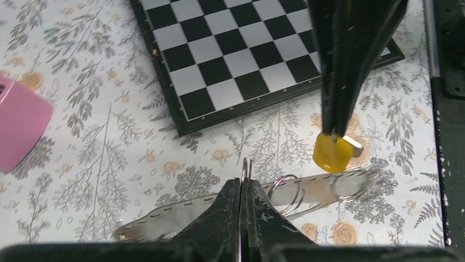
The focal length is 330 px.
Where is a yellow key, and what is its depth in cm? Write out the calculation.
Location: (332, 153)
Edge pixels: (314, 149), (350, 158)
Apparent size = √((350 − 314)² + (158 − 149)²) = 37 px
Real size ≈ 2.0 cm
Depth = focal length × real size / apparent size = 330 × 2.0 / 37 = 17.8 cm
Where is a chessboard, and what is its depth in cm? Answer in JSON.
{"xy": [220, 8], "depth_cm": 45.1}
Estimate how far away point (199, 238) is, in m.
0.08
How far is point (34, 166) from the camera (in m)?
0.37
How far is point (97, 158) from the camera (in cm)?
38.1
